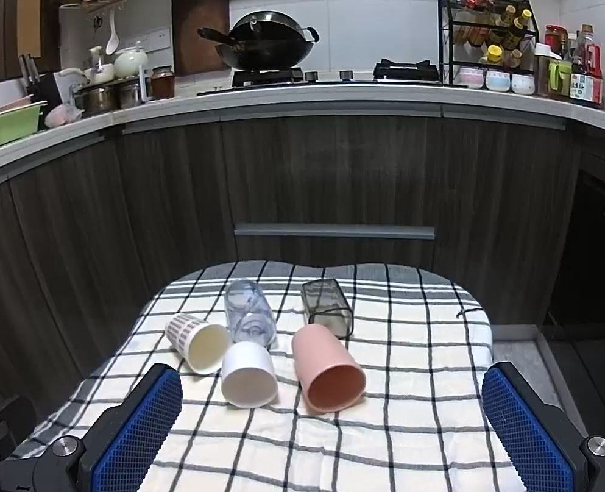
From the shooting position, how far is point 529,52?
40.25 inches

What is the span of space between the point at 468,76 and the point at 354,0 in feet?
1.847

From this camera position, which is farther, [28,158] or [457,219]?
[457,219]

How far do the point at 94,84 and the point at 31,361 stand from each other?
1191 mm

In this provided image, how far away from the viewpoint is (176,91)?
1500 mm

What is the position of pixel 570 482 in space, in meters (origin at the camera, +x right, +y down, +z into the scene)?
(0.055, 0.050, 0.051)

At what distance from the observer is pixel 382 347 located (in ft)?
1.698

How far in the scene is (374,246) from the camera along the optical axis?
3.469ft

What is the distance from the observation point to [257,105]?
0.945m

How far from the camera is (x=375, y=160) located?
95.6cm

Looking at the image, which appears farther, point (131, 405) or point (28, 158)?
point (28, 158)

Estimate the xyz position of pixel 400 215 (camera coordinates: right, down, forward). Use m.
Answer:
(0.270, -0.085, 1.011)

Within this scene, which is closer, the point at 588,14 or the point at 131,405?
the point at 131,405

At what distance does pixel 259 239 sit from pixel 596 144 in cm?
98.0

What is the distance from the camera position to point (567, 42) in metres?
0.909

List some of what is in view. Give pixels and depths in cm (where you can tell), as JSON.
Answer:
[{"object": "dark square glass", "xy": [328, 305]}, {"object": "pink cup", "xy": [328, 369]}, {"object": "white cup", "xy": [248, 374], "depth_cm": 41.1}, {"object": "patterned paper cup", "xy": [198, 342], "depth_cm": 47.3}, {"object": "clear glass", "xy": [250, 311]}, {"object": "checked cloth", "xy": [326, 482], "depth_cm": 32.6}]

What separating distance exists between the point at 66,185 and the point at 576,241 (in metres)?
1.399

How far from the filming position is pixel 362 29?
1.284 metres
